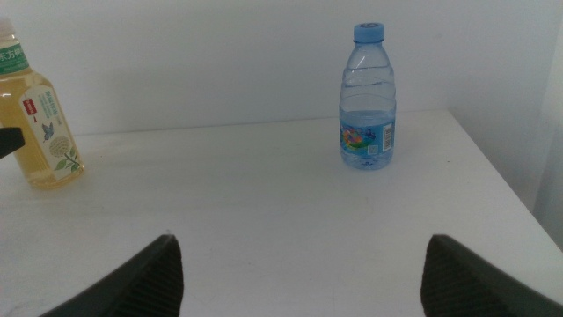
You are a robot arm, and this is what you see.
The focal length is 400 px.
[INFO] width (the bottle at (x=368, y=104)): 6 cm
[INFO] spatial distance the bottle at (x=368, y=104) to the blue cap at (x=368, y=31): 8 cm
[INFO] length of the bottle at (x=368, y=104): 17 cm
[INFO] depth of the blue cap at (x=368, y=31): 43 cm
